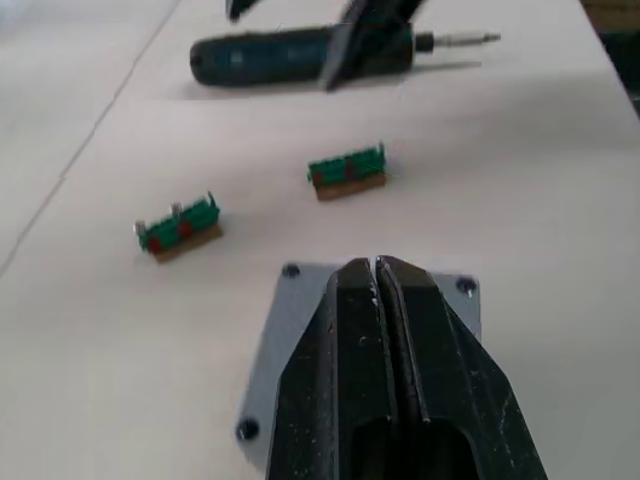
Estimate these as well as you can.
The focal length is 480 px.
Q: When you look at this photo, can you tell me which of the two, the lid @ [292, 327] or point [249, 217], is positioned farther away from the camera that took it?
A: It would be point [249, 217].
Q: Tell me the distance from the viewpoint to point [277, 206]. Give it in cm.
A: The camera is 29.7 cm from point [277, 206].
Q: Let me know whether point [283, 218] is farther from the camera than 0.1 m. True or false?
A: true
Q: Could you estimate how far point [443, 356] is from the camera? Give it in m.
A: It's about 0.064 m away.
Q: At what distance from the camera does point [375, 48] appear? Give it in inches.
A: Looks like 8.1 in.
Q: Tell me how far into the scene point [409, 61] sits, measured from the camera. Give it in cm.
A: Estimated at 36.2 cm.
